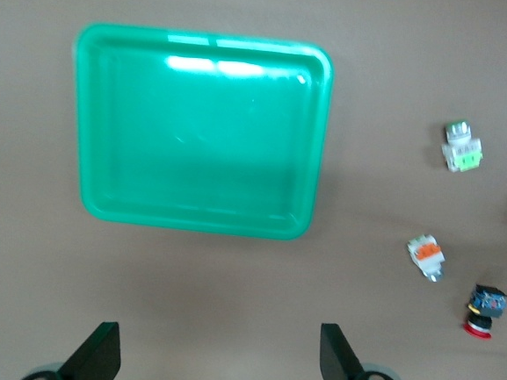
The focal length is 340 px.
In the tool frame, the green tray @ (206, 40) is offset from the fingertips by 3.6 cm left, 24.0 cm up and 28.0 cm forward.
